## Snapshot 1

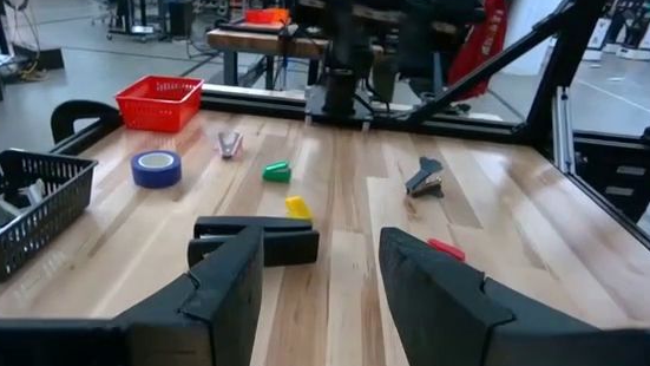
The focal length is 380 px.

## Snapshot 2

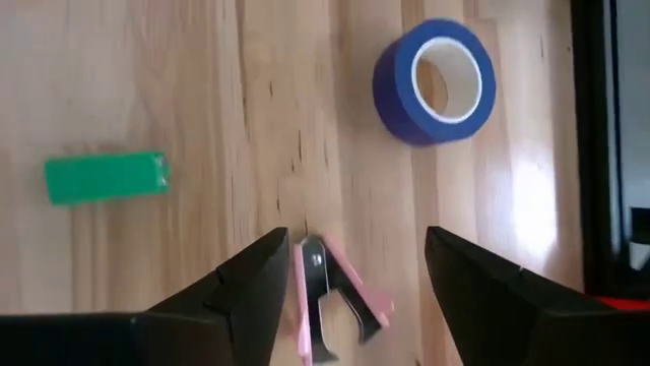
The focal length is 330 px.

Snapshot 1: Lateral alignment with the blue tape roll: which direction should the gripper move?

left

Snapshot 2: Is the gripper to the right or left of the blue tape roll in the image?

left

